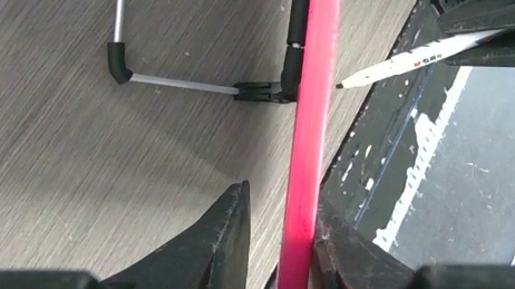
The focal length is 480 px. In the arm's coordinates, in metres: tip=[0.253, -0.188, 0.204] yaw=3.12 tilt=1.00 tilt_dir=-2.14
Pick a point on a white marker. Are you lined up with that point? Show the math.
White marker: at (405, 61)
Where the gripper would land if lowered straight down: (82, 148)
Gap right in the picture ≈ 0.118 m
Gap up in the picture ≈ 0.050 m
Picture right, in the arm's axes = (cos(yaw), sin(yaw)) = (cos(3.12), sin(3.12)) = (-1.000, 0.022)
Picture up, in the arm's axes = (-sin(yaw), cos(yaw)) = (-0.022, -1.000)
Move = gap right × picture right + gap up × picture up = 0.118 × (-1.000, 0.022) + 0.050 × (-0.022, -1.000) = (-0.119, -0.047) m
New position = tip + move = (0.253, -0.188) + (-0.119, -0.047) = (0.134, -0.235) m
Length of the move = √((-0.119)² + (-0.047)²) = 0.128 m
Lined up (within 0.02 m)? 0.128 ≥ 0.02, so no
